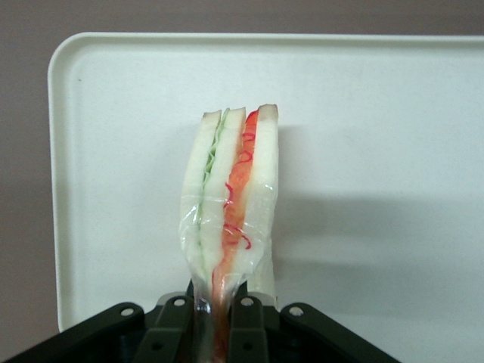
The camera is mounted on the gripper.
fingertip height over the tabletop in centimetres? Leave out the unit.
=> 7.2
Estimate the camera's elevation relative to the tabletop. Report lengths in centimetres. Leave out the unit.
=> 22.6
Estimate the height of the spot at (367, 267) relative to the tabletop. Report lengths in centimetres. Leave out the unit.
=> 0.0
